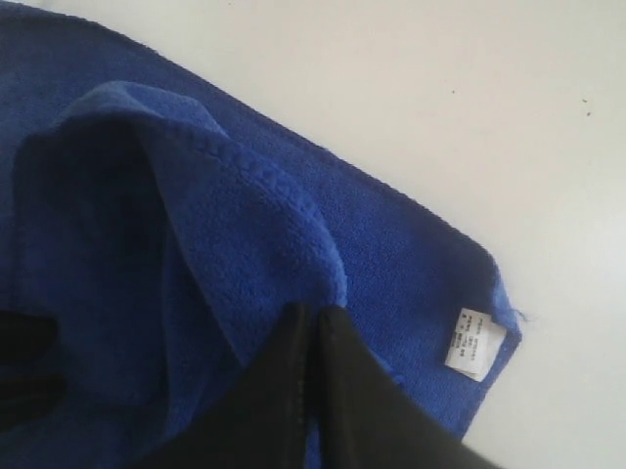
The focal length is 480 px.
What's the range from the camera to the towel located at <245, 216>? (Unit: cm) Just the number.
13.0
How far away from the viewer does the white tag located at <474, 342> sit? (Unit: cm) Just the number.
20.5
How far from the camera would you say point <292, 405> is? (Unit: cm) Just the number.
7.5
